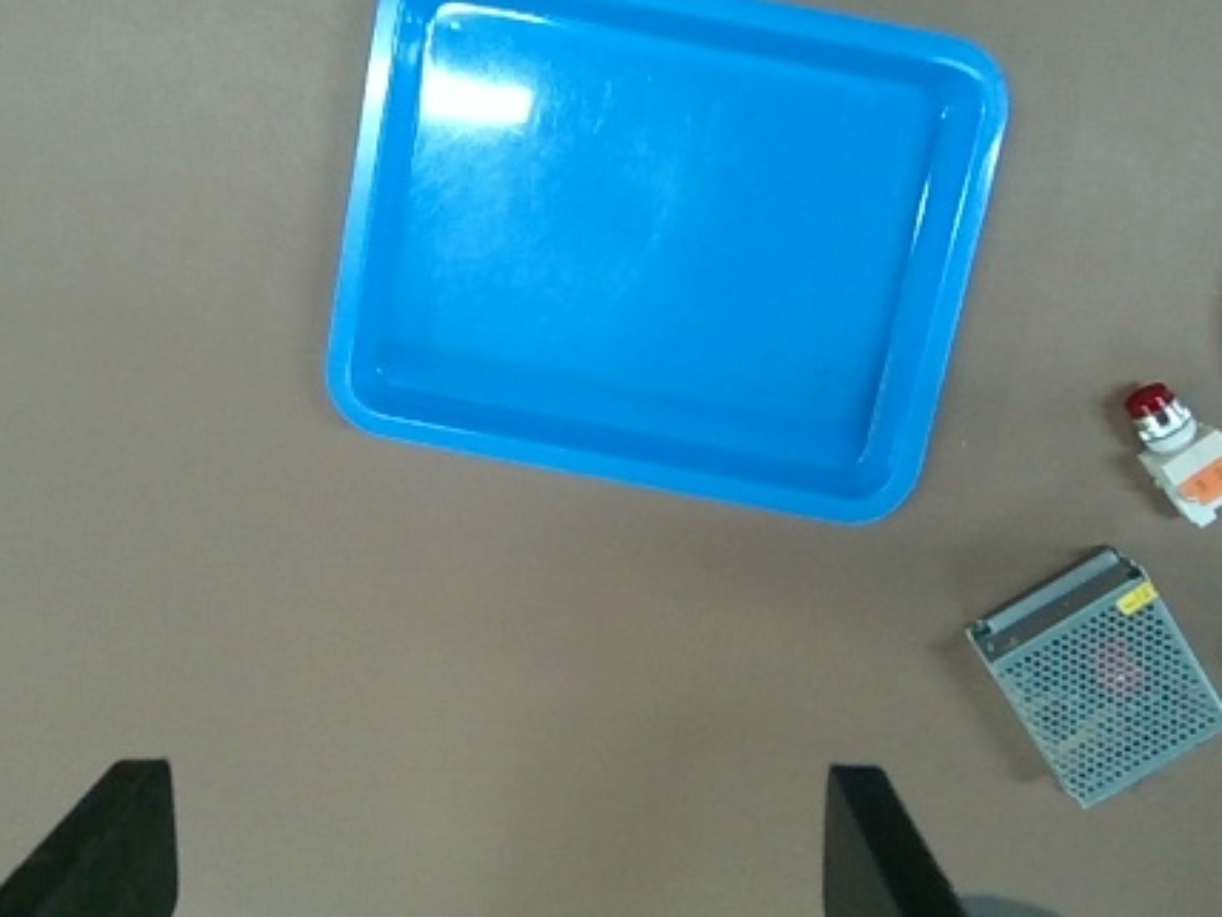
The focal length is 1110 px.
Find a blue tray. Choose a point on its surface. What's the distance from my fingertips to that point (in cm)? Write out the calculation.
Where the fingertips would meet: at (499, 828), depth ≈ 16.4 cm
Blue tray: at (663, 224), depth ≈ 61.8 cm
Ahead = object depth - fingertip depth = 61.8 - 16.4 = 45.4 cm
Right of the fingertips ≈ 6.3 cm
Down from the fingertips ≈ -16.5 cm
Straight-line distance = √(ahead² + right² + down²) = √(45.4² + 6.3² + (-16.5)²) = 48.7 cm
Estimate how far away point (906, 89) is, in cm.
60.0
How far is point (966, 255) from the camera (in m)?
0.59
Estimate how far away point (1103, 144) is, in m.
0.60
